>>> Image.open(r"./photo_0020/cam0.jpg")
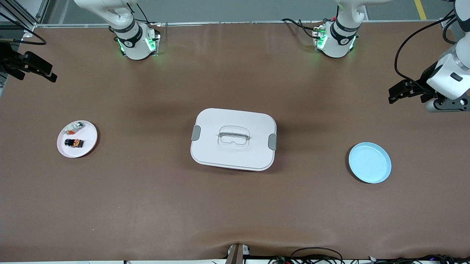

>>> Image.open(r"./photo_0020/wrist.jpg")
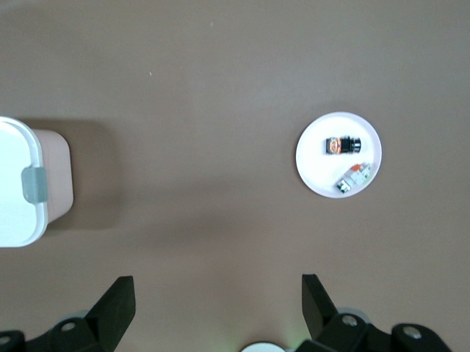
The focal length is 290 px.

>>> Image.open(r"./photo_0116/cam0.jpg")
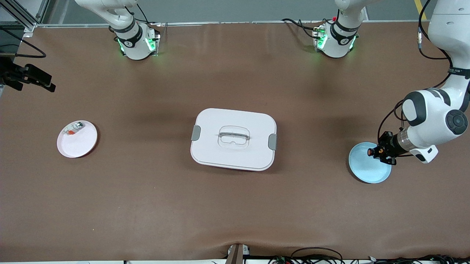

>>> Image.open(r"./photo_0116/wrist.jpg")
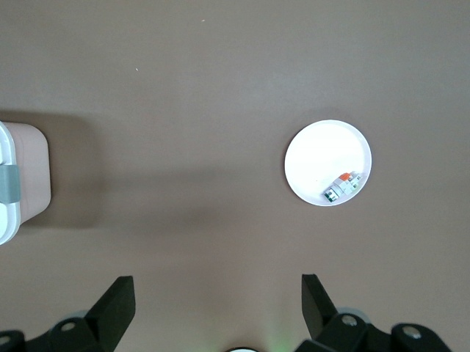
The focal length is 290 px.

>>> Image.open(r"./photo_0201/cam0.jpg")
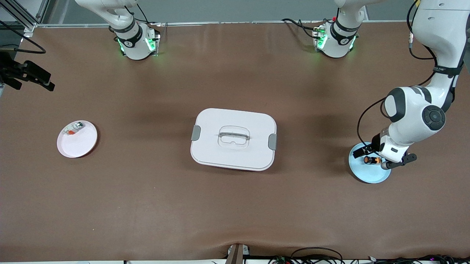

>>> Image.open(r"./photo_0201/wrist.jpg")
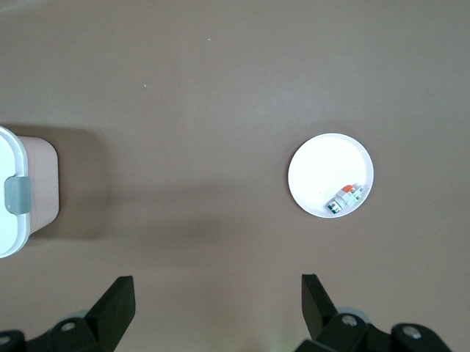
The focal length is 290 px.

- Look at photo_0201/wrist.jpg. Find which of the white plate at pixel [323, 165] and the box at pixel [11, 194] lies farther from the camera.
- the white plate
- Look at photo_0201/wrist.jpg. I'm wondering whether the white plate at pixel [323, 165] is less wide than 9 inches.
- Yes.
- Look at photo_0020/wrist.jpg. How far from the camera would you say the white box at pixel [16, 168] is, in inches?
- The depth is 19.4 inches.
